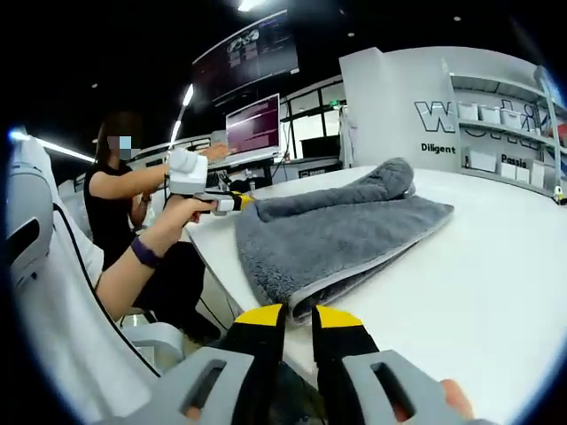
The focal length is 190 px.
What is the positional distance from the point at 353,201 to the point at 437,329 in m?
0.253

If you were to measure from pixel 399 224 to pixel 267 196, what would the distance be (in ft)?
1.399

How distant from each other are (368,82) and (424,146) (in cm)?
126.3

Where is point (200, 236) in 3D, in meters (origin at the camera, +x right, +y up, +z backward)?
(-0.175, -0.029, -0.319)

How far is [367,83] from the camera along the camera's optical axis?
210.7cm

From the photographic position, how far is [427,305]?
4.47 inches

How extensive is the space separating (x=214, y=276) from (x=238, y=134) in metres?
0.755

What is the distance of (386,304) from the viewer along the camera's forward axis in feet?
0.422

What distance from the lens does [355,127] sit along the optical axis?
2511mm

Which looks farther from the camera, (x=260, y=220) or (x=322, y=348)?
(x=260, y=220)

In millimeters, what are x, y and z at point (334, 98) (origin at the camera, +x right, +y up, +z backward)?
(855, 2598, -3277)

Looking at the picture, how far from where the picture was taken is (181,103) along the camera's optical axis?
9.675 ft

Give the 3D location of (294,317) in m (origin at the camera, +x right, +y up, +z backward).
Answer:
(0.000, -0.070, -0.124)

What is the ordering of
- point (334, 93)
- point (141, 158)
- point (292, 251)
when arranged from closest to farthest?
point (292, 251) → point (334, 93) → point (141, 158)

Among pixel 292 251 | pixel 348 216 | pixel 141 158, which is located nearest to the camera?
pixel 292 251

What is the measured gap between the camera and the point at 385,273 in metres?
0.166

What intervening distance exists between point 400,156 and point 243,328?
2.922m

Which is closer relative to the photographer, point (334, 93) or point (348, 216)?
point (348, 216)

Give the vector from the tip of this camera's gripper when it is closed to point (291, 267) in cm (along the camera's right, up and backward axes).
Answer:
(-1.4, 1.6, -2.8)

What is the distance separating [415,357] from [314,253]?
0.443 ft

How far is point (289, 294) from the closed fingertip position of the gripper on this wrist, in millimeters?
17

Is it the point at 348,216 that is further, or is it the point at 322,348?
the point at 348,216

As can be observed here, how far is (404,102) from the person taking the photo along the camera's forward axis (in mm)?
1943

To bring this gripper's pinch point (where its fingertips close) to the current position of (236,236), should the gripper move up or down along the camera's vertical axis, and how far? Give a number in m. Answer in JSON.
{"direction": "up", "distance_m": 0.034}

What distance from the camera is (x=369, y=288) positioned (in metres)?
0.151

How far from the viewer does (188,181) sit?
26.2 centimetres

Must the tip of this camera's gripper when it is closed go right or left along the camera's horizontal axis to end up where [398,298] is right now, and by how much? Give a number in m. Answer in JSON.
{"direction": "right", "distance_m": 0.077}
